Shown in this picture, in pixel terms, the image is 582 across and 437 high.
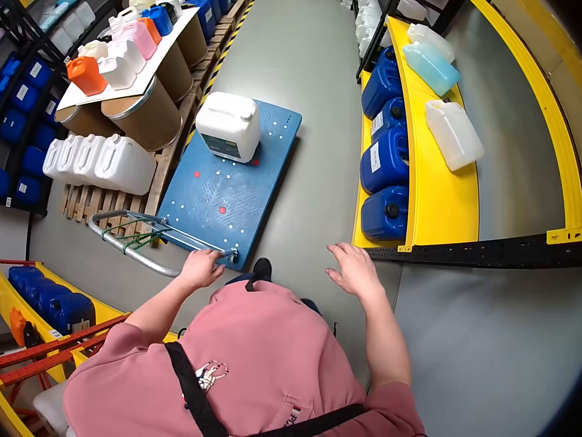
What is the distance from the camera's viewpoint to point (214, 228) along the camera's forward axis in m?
1.270

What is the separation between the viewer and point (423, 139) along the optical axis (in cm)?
73.4

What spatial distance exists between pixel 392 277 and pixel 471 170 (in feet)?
3.199

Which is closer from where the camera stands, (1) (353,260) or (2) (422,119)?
(1) (353,260)

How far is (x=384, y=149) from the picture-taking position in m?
1.002

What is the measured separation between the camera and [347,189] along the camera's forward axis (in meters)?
1.613

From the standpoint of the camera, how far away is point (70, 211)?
1233 mm

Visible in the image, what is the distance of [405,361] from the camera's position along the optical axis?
329 millimetres

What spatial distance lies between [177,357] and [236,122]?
0.966m

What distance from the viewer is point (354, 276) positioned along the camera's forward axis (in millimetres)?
447

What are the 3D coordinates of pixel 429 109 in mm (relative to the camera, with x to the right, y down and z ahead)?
(562, -425, 686)

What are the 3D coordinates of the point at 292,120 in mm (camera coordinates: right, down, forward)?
(17, -661, 1411)

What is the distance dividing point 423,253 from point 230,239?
1.011 m

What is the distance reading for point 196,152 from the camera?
4.350ft

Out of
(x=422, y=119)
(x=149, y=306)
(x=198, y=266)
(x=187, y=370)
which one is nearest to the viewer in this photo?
(x=187, y=370)

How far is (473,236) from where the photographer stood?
2.310 ft

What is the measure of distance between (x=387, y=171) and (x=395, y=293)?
3.121 feet

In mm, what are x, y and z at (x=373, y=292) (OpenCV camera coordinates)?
(170, 149, 418)

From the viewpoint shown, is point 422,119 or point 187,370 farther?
point 422,119

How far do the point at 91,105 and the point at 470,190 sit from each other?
2.162 meters

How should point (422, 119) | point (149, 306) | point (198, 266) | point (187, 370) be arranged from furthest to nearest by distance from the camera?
point (422, 119) → point (198, 266) → point (149, 306) → point (187, 370)

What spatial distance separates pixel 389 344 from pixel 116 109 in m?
1.499

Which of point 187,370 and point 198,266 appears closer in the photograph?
point 187,370
